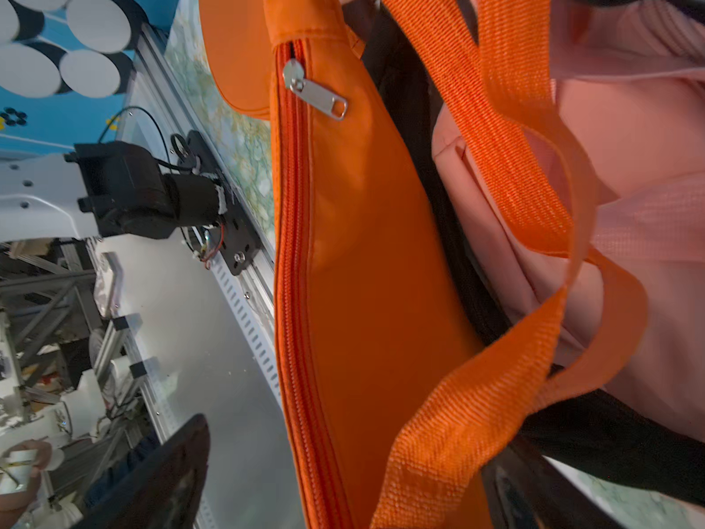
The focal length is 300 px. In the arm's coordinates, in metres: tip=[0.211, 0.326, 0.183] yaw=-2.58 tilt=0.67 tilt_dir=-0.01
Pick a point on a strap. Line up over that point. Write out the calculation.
Strap: at (494, 84)
Going straight down, the gripper lands at: (458, 305)
Gap right in the image: about 0.032 m
Gap up in the image: about 0.110 m
Image right, in the arm's axes = (cos(yaw), sin(yaw)) = (cos(-2.58), sin(-2.58)) = (-0.846, -0.533)
Image up, in the arm's axes = (-sin(yaw), cos(yaw)) = (0.533, -0.846)
Move = gap right * image right + gap up * image up = 0.032 * (-0.846, -0.533) + 0.110 * (0.533, -0.846) = (0.032, -0.110) m
Goal = tip + move = (0.211, 0.326) + (0.032, -0.110) = (0.243, 0.216) m
Distance to move = sqrt(0.032^2 + (-0.110)^2) = 0.115 m
Lined up before moving (within 0.02 m)? 0.115 >= 0.02, so no
